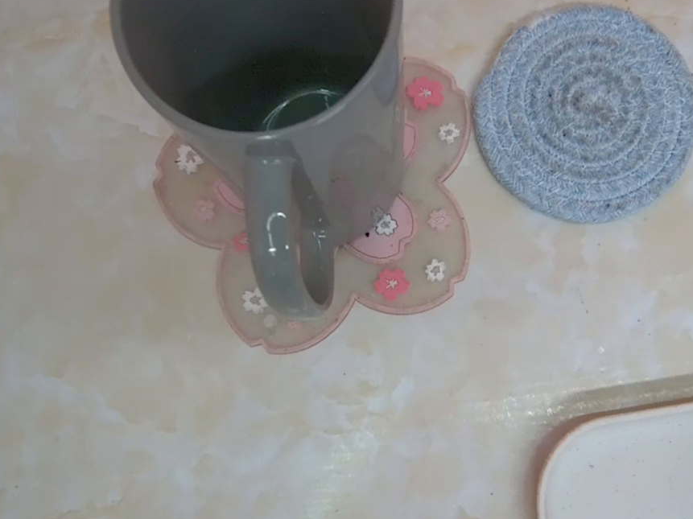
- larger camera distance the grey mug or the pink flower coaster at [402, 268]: the pink flower coaster
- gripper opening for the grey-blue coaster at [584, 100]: 103 millimeters
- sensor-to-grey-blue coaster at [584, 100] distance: 263 millimeters
